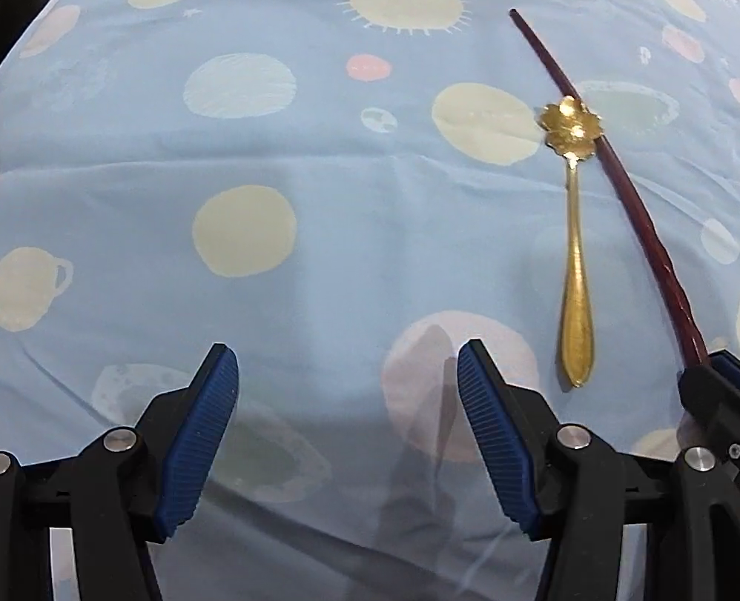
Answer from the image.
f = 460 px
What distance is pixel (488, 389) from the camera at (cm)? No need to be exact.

Roughly 10 centimeters.

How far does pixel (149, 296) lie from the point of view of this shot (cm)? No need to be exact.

Approximately 14 centimeters.

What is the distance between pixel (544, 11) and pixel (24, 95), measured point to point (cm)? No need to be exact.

Around 29 centimeters.

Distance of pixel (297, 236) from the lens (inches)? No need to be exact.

Approximately 6 inches.

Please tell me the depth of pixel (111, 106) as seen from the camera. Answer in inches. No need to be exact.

Maybe 6 inches.

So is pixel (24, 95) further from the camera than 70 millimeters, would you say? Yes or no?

Yes.

